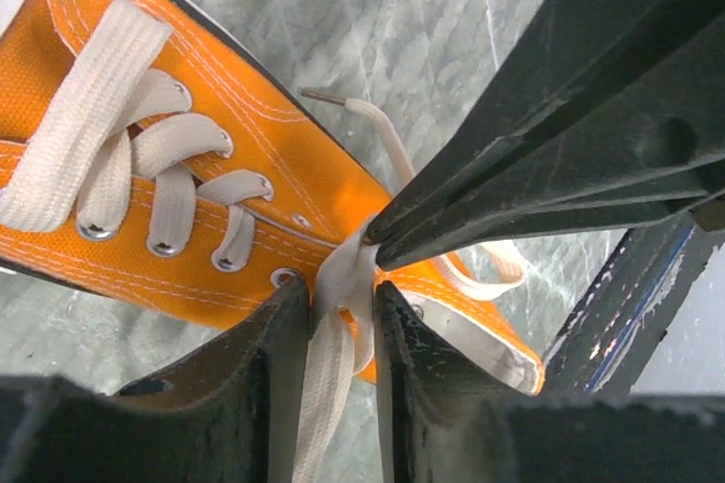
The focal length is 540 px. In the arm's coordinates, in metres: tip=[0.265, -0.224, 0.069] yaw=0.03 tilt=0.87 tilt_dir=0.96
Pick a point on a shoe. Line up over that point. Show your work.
Shoe: pixel (75, 141)
Going straight down, the gripper lands at: (341, 288)
Gap right in the picture ~ -0.062 m
Gap up in the picture ~ 0.043 m
Picture right, in the arm's axes = (cos(yaw), sin(yaw)) = (cos(0.03), sin(0.03)) = (1.000, 0.030)
Picture up, in the arm's axes = (-sin(yaw), cos(yaw)) = (-0.030, 1.000)
Move = gap right * picture right + gap up * picture up = -0.062 * (1.000, 0.030) + 0.043 * (-0.030, 1.000) = (-0.063, 0.041) m
Target = tip + move = (0.265, -0.224) + (-0.063, 0.041) = (0.202, -0.183) m
Distance to move = sqrt((-0.063)**2 + 0.041**2) = 0.075 m
Lined up before moving (within 0.02 m)? 0.075 >= 0.02, so no
